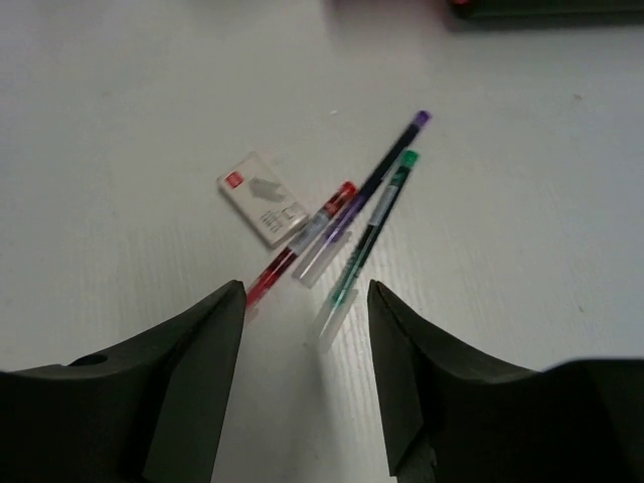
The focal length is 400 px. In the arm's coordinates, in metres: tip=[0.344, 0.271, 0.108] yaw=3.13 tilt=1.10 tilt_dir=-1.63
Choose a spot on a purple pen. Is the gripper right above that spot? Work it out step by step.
Purple pen: at (329, 244)
Where the gripper would land: (298, 307)
Offset right in the image ≈ 0.019 m
Offset up in the image ≈ 0.039 m
Image right, in the arm's axes = (cos(yaw), sin(yaw)) = (cos(3.13), sin(3.13)) = (-1.000, 0.012)
Image up, in the arm's axes = (-sin(yaw), cos(yaw)) = (-0.012, -1.000)
Move = offset right · image right + offset up · image up = 0.019 · (-1.000, 0.012) + 0.039 · (-0.012, -1.000) = (-0.019, -0.039) m
Goal = tip + move = (0.344, 0.271) + (-0.019, -0.039) = (0.325, 0.232) m
Length of the move = √((-0.019)² + (-0.039)²) = 0.043 m
Lined up (within 0.02 m)? 0.043 ≥ 0.02, so no
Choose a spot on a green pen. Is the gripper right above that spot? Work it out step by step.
Green pen: at (338, 302)
Where the gripper would land: (298, 307)
Offset right in the image ≈ 0.024 m
Offset up in the image ≈ 0.002 m
Image right, in the arm's axes = (cos(yaw), sin(yaw)) = (cos(3.13), sin(3.13)) = (-1.000, 0.012)
Image up, in the arm's axes = (-sin(yaw), cos(yaw)) = (-0.012, -1.000)
Move = offset right · image right + offset up · image up = 0.024 · (-1.000, 0.012) + 0.002 · (-0.012, -1.000) = (-0.024, -0.002) m
Goal = tip + move = (0.344, 0.271) + (-0.024, -0.002) = (0.320, 0.269) m
Length of the move = √((-0.024)² + (-0.002)²) = 0.024 m
Lined up (within 0.02 m)? 0.024 ≥ 0.02, so no
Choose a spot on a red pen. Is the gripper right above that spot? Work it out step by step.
Red pen: at (347, 190)
Where the gripper would land: (298, 307)
Offset right in the image ≈ 0.030 m
Offset up in the image ≈ 0.073 m
Image right, in the arm's axes = (cos(yaw), sin(yaw)) = (cos(3.13), sin(3.13)) = (-1.000, 0.012)
Image up, in the arm's axes = (-sin(yaw), cos(yaw)) = (-0.012, -1.000)
Move = offset right · image right + offset up · image up = 0.030 · (-1.000, 0.012) + 0.073 · (-0.012, -1.000) = (-0.031, -0.073) m
Goal = tip + move = (0.344, 0.271) + (-0.031, -0.073) = (0.313, 0.198) m
Length of the move = √((-0.031)² + (-0.073)²) = 0.079 m
Lined up (within 0.02 m)? 0.079 ≥ 0.02, so no
